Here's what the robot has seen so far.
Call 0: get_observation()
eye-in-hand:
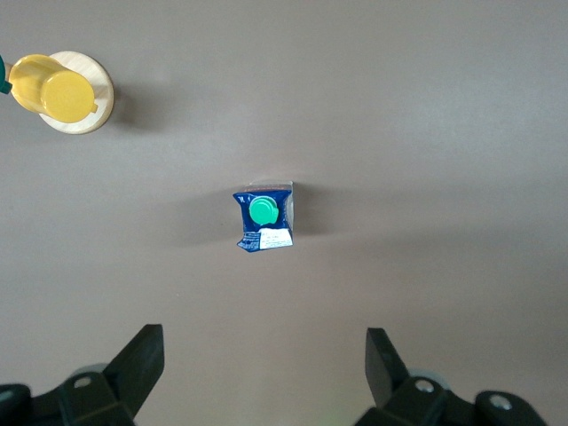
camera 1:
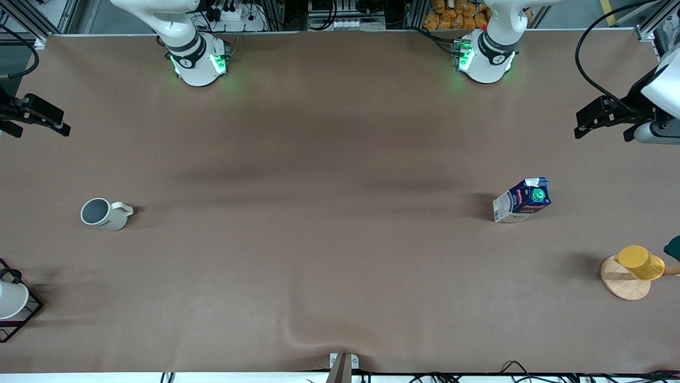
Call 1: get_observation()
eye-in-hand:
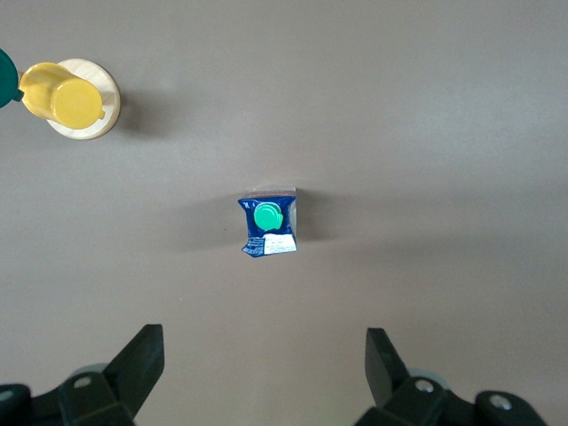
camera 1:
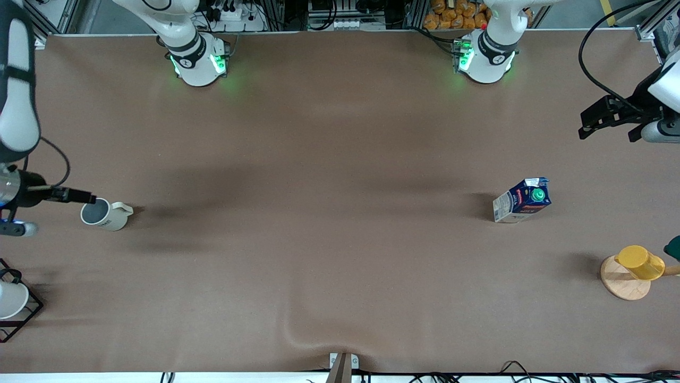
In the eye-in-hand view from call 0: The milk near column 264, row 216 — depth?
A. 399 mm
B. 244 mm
A

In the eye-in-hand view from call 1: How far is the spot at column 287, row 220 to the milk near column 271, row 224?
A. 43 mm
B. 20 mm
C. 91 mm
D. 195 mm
B

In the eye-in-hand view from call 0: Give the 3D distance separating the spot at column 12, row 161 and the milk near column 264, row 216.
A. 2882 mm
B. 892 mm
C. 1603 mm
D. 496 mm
D

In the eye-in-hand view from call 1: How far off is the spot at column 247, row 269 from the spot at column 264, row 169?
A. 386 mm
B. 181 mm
B

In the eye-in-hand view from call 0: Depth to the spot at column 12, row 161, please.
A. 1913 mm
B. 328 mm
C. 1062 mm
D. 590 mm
D

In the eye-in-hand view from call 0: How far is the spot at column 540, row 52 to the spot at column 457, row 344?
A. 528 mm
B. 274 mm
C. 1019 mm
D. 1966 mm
A

